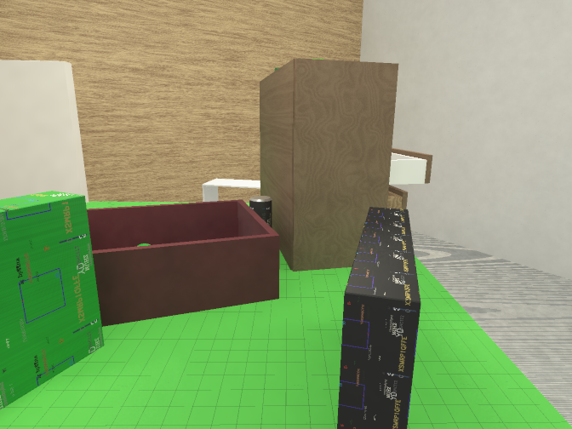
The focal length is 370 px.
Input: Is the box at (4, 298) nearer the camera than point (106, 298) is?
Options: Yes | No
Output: Yes
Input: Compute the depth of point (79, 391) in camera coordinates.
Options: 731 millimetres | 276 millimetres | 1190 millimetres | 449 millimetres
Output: 449 millimetres
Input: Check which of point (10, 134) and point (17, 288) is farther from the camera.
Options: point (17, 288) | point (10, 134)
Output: point (10, 134)
